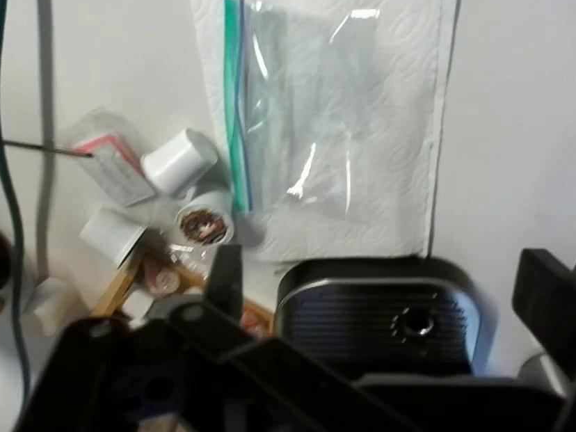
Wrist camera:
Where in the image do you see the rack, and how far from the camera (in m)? (116, 287), 0.487 m
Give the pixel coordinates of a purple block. There isn't a purple block in this view.
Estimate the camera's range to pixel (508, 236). about 0.468 m
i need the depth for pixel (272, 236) about 0.481 m
